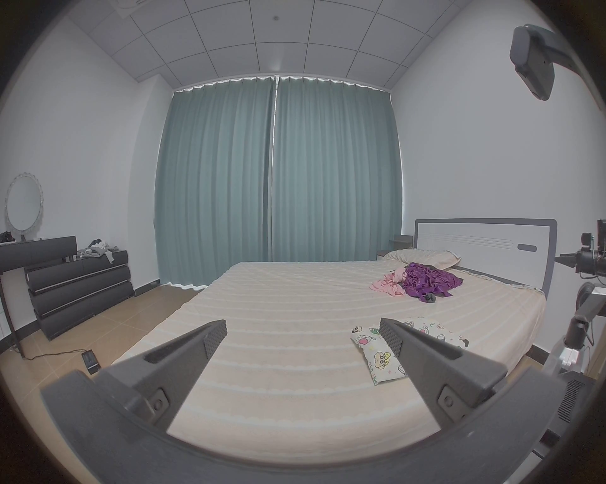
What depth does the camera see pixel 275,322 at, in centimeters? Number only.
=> 56.7
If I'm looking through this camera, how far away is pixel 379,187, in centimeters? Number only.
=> 194.8
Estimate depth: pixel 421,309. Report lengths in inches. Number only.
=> 23.2
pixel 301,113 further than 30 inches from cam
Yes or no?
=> yes
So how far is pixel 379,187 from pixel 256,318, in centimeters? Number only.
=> 206.9
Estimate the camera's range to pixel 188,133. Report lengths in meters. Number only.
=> 1.638
